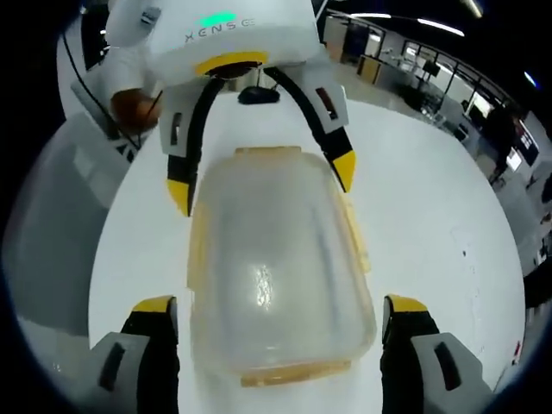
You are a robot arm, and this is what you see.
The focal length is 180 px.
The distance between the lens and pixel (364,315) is 0.148 m.
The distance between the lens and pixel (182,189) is 0.138 m.
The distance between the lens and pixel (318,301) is 0.154 m.
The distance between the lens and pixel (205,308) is 0.142 m.
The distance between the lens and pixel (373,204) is 0.230 m.
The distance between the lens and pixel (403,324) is 0.061 m.
